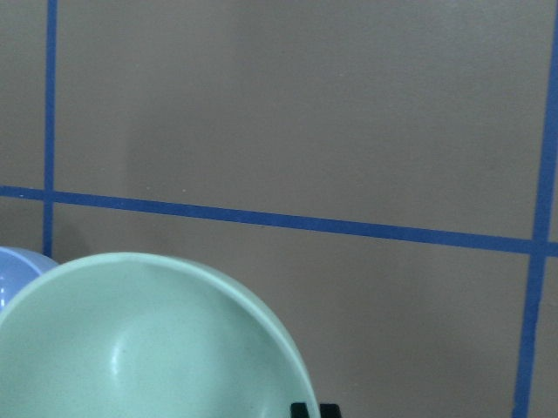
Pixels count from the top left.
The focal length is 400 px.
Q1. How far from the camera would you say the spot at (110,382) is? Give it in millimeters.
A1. Close to 189 mm.

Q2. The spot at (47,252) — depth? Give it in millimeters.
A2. About 362 mm from the camera.

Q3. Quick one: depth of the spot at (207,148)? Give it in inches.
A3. 13 in, roughly.

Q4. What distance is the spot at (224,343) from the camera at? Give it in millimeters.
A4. 192 mm, roughly.

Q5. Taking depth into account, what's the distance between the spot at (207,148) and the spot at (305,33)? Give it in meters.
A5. They're about 0.12 m apart.

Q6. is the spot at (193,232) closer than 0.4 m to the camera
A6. Yes

